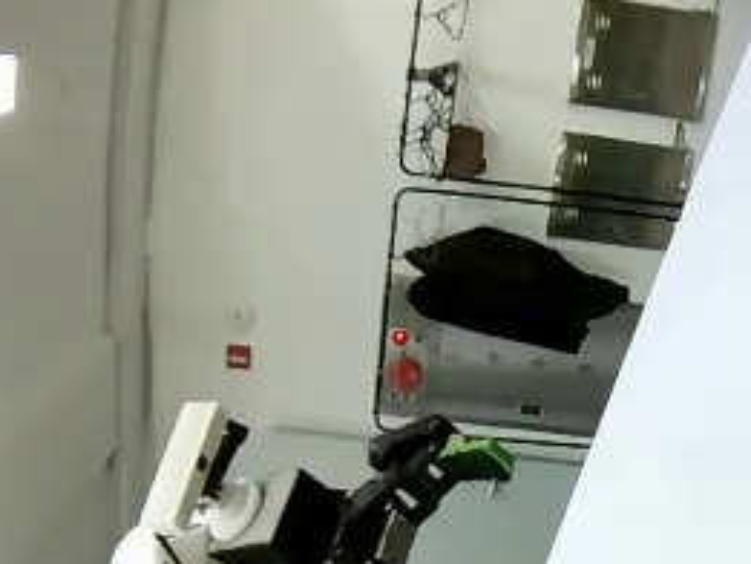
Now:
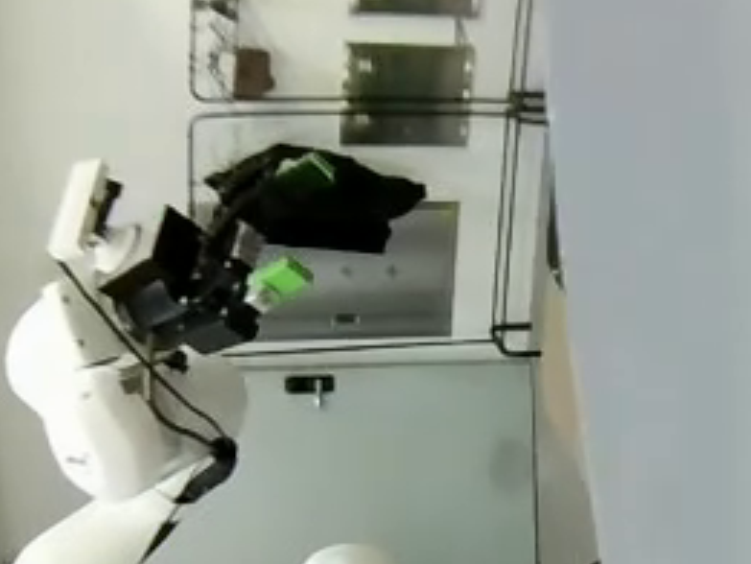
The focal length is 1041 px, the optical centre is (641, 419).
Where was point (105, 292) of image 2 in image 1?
[217, 559]
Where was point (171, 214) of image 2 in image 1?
[307, 475]
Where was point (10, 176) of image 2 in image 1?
[202, 221]
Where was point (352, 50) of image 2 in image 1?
[568, 140]
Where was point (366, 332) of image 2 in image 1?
[553, 427]
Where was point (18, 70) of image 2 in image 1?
[222, 115]
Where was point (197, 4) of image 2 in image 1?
[413, 74]
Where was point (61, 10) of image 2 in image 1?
[272, 60]
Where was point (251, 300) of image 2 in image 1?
out of view
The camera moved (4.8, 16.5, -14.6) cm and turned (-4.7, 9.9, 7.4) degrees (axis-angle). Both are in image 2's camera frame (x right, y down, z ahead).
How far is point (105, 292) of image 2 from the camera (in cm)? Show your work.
In image 1: (217, 559)
Lens distortion: too large to triangulate
Depth by eye ~ 65.1 cm
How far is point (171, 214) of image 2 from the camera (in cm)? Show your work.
In image 1: (307, 475)
Lens distortion: too large to triangulate
Depth by eye ~ 66.4 cm
